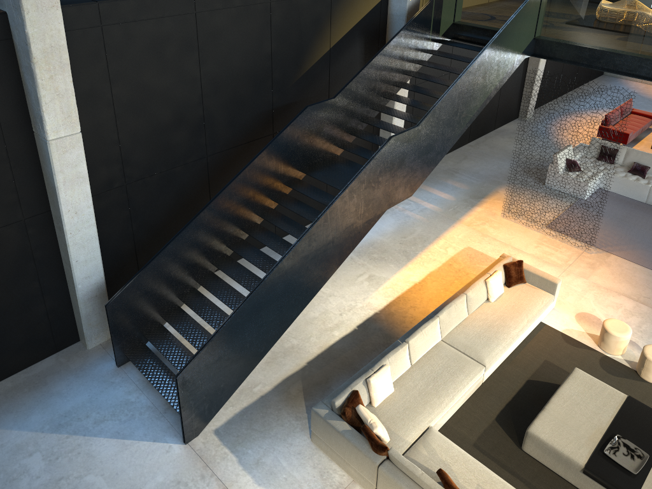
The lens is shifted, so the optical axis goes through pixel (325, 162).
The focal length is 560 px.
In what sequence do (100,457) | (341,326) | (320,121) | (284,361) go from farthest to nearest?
(320,121) > (341,326) > (284,361) > (100,457)

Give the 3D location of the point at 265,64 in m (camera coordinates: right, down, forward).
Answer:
(-1.00, -1.63, 9.27)

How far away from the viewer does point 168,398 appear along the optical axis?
7289mm

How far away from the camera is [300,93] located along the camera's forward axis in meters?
10.1

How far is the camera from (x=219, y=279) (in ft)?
27.9

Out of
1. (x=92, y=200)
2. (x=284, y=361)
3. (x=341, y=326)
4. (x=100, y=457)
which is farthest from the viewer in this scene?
(x=341, y=326)

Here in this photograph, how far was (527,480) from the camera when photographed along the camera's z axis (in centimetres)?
652

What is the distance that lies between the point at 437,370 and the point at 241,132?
15.7 ft

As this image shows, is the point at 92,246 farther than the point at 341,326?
No

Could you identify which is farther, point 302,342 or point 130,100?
point 302,342

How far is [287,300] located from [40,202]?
3.46 meters

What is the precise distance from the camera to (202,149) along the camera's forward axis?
8884mm

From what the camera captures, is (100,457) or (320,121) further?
(320,121)

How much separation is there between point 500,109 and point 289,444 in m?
11.9

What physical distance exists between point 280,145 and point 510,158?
26.3 ft

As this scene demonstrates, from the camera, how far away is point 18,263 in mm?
7317

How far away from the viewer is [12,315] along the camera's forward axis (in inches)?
295

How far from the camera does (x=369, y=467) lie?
6134mm

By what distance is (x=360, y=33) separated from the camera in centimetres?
1072

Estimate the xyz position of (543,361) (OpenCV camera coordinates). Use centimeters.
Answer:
(319, 291, 820)

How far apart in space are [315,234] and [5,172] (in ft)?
12.8

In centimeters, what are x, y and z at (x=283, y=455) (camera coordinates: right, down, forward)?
(-51, 354, 675)

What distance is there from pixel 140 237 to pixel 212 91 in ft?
8.25
